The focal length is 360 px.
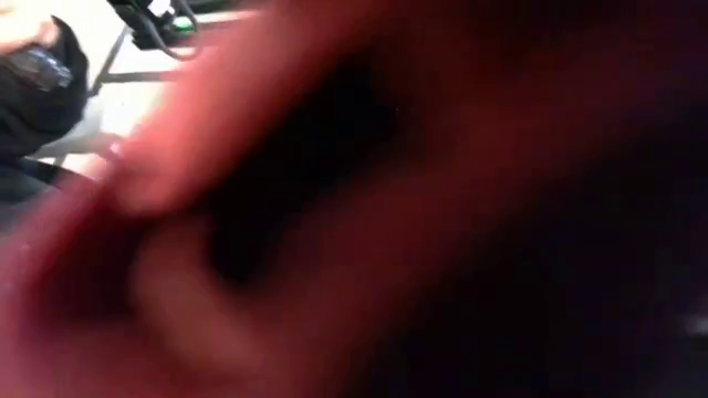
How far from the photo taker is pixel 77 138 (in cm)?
61.0
